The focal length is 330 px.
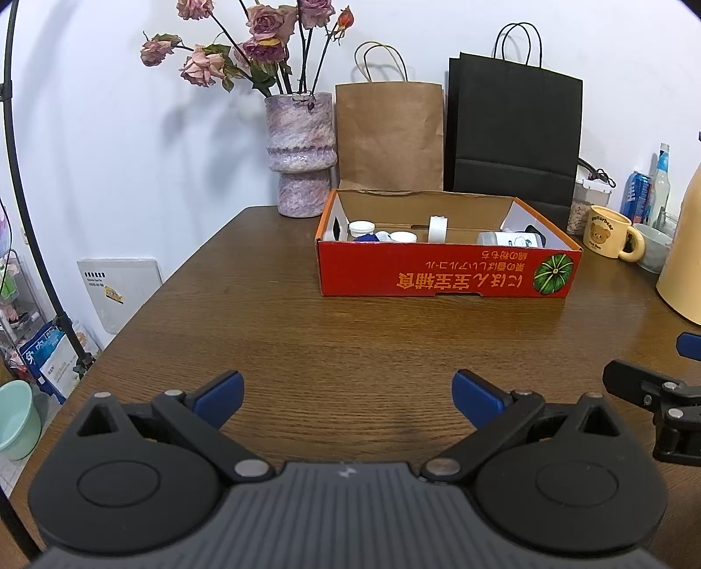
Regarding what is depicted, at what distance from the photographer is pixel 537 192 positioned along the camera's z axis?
0.53 m

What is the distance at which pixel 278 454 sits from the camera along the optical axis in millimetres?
212

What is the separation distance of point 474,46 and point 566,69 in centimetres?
22.4

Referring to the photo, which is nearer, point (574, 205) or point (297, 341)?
point (297, 341)

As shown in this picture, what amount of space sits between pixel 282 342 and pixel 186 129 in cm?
65.0

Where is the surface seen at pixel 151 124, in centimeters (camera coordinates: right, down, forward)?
(-50.8, -43.2, 64.8)

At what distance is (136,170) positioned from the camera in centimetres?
71.8

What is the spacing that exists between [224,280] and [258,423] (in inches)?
9.74

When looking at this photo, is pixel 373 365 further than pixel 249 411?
Yes

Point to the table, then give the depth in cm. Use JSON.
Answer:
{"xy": [307, 333], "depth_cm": 33.2}

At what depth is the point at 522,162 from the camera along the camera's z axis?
513 mm

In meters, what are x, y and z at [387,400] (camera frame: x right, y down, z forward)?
(0.031, 0.088, 0.256)

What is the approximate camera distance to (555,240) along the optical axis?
0.40m

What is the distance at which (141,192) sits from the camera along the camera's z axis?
751 millimetres

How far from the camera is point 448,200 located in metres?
0.54

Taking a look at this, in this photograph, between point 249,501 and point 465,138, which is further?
point 465,138

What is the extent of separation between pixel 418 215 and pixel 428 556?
1.849 ft

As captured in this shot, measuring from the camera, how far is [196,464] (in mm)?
56
